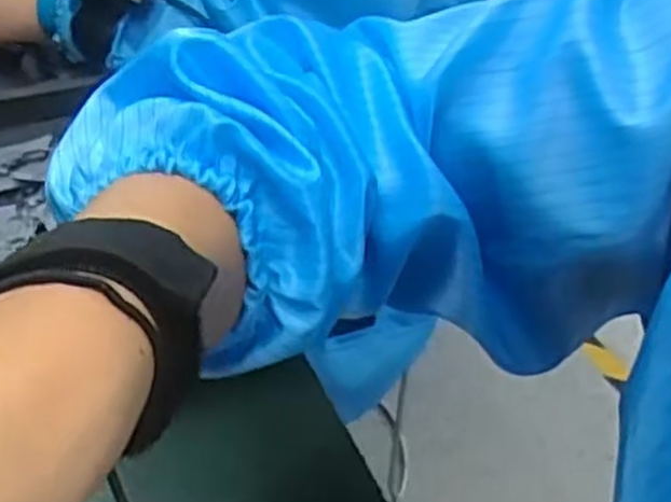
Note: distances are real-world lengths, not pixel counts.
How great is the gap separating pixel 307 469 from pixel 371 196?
19.2 cm

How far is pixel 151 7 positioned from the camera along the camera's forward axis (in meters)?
0.62

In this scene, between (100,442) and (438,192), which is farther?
(438,192)

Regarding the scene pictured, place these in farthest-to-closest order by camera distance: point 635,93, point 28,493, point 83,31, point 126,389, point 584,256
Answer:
point 83,31
point 584,256
point 635,93
point 126,389
point 28,493

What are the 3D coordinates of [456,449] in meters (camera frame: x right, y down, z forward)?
(0.176, 0.292, 1.312)

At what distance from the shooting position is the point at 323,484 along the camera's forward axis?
43.4cm

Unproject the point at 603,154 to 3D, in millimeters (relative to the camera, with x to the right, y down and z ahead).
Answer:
(80, -29, 270)

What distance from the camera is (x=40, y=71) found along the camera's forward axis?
70.5cm

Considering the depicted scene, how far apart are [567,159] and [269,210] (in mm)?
94

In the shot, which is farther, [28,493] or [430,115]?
[430,115]

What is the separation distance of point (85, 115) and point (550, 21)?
0.520ft

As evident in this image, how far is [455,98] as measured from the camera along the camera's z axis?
296 millimetres

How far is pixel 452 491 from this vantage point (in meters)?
1.31

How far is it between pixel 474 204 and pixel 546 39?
6.1 centimetres

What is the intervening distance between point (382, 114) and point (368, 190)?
1.22 inches

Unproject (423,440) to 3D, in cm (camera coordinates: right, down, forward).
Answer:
(12.6, 27.7, 130.2)

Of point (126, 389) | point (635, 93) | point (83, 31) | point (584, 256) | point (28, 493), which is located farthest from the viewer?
point (83, 31)

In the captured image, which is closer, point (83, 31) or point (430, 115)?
point (430, 115)

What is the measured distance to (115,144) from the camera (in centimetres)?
26.9

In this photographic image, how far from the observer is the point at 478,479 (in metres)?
1.31

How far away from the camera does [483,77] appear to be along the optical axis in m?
0.29

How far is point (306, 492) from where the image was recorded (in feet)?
1.41
